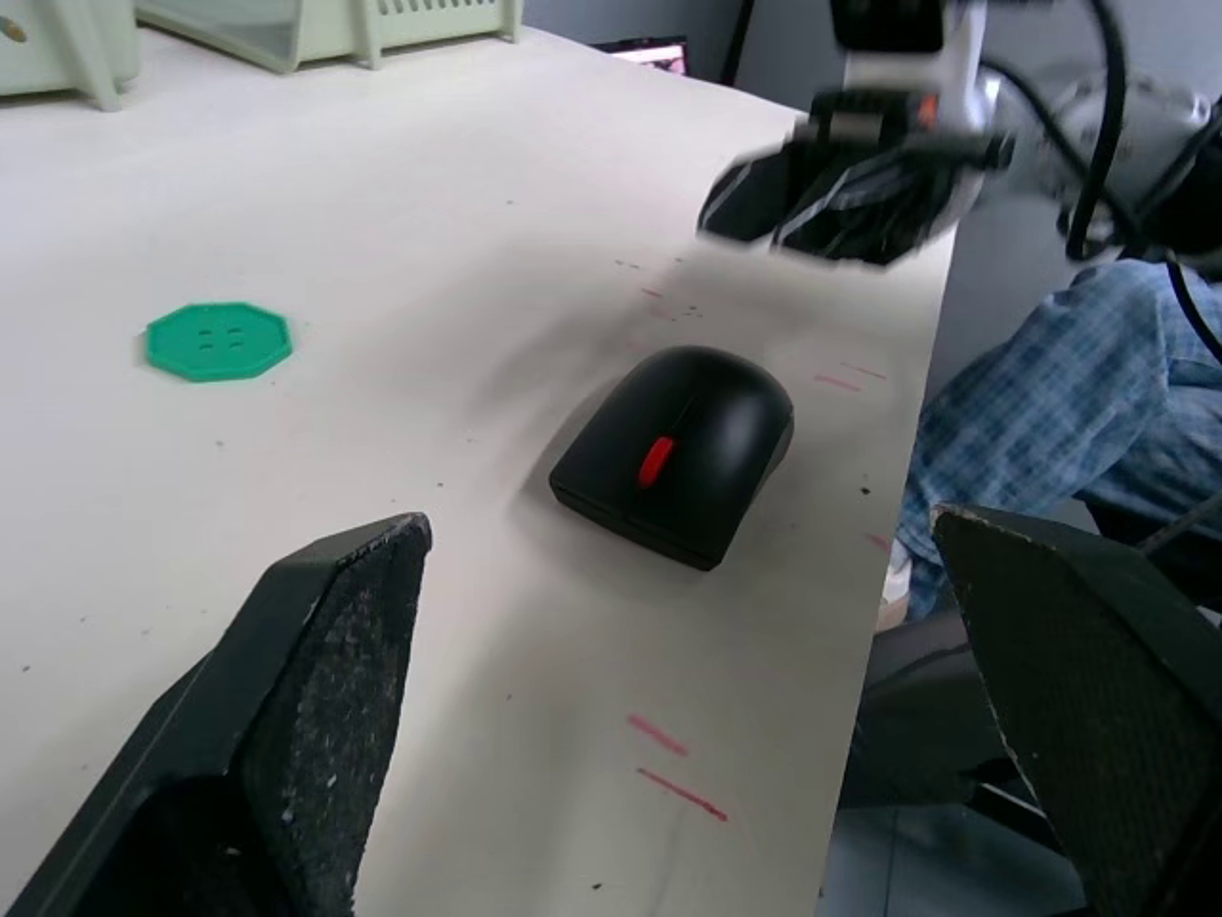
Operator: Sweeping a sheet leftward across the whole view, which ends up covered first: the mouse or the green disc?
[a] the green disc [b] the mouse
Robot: b
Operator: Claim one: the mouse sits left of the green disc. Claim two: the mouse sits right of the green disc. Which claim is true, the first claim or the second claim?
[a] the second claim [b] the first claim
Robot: a
